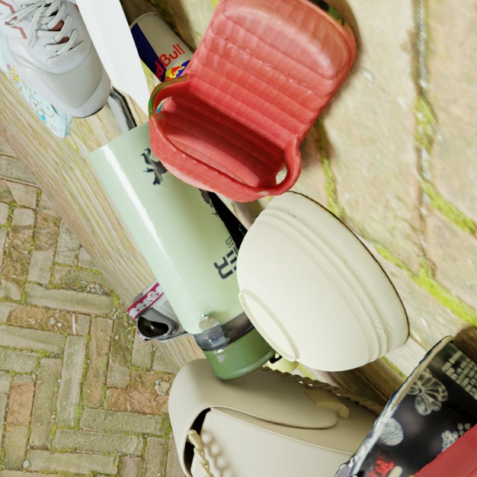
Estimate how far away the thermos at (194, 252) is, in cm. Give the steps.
Edge pixels: (140, 124), (234, 379)
True size across the line of sight: about 23.4 cm
Size in pixels = sqrt((234 - 140)^2 + (379 - 124)^2) = 272 px
Focal length: about 700 px
Depth = focal length * true size / size in pixels = 700 * 23.4 / 272 = 60.2 cm
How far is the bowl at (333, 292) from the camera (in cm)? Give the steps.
Edge pixels: (262, 211), (380, 358)
True size across the line of sight: about 14.7 cm
Size in pixels = sqrt((380 - 262)^2 + (358 - 211)^2) = 189 px
Depth = focal length * true size / size in pixels = 700 * 14.7 / 189 = 54.4 cm
